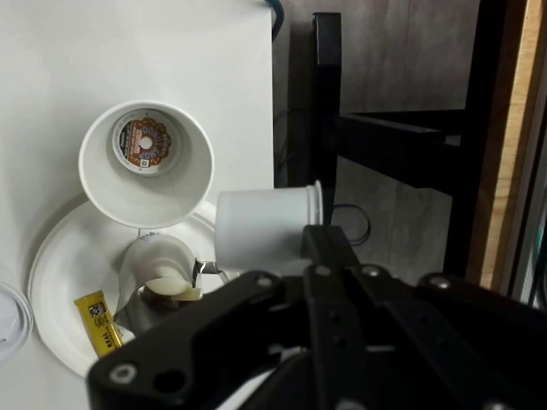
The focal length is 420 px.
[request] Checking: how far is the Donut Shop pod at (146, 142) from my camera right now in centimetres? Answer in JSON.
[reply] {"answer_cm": 32.5}
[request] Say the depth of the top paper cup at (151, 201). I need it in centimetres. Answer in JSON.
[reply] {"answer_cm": 31.6}
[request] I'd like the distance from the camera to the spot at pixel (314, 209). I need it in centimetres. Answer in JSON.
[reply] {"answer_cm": 18.2}
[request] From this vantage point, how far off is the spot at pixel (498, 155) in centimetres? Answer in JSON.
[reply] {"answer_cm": 56.9}
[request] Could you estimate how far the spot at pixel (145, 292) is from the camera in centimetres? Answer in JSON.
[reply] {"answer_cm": 34.0}
